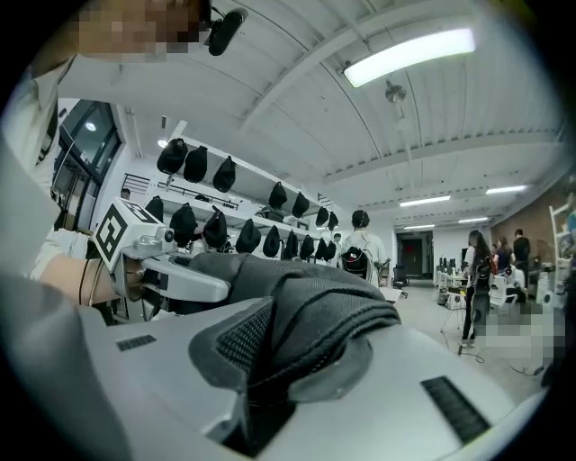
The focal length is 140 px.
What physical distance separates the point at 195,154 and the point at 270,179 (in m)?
0.64

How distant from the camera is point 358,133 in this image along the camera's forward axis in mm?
1540

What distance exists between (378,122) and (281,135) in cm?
135.8

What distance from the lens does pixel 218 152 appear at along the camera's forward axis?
849mm

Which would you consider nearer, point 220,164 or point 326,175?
point 220,164

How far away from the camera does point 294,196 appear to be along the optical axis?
1.42 m

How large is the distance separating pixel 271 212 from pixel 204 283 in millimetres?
1323

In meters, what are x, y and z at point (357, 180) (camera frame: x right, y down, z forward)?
(1.522, -1.089, 2.631)

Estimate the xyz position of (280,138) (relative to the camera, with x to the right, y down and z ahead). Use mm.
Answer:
(-99, -1402, 1815)

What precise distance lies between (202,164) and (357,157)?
2.32 metres

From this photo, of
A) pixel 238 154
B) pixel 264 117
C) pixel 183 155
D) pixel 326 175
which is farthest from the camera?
pixel 326 175

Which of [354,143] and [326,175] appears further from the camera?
[326,175]

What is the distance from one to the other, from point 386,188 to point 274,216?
9.607 feet

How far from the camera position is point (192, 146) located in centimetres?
71.0

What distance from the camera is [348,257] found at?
49.96 inches

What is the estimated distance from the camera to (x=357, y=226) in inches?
53.40

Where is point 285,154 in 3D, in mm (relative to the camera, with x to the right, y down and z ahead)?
(-20, -1322, 2157)

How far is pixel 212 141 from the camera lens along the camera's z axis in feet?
5.78

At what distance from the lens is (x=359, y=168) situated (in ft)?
7.13

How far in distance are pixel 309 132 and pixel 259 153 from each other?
914mm

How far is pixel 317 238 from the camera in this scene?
5.009 ft

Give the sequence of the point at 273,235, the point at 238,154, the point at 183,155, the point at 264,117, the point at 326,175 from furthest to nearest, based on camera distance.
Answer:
the point at 326,175, the point at 238,154, the point at 264,117, the point at 273,235, the point at 183,155
